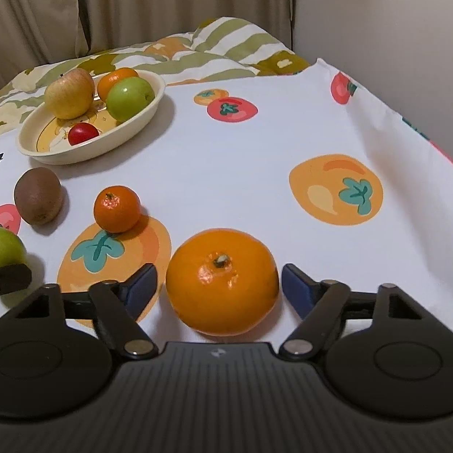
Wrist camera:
If the photo were rotated 360 degrees, which side would the green apple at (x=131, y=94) end up on, left or right?
Answer:
left
If every pixel's x is replaced by image width minus x, does the green apple then sit to the left or right of the large orange at (x=222, y=275)?
Answer:
right
Which way would you flick the cherry tomato at (x=82, y=130), right or left from the camera's view, to widen its gap to the large orange at (x=222, y=275)?
Answer:
left
Which side of the photo, bottom or top, should a crop start from so that the large orange at (x=222, y=275) disappears before the cherry tomato at (x=82, y=130)?
Answer:
bottom
Suppose the picture is drawn on a screen starting at its top row. Which shows up first, the large orange at (x=222, y=275) or the cherry tomato at (x=82, y=130)?
Answer:
the cherry tomato
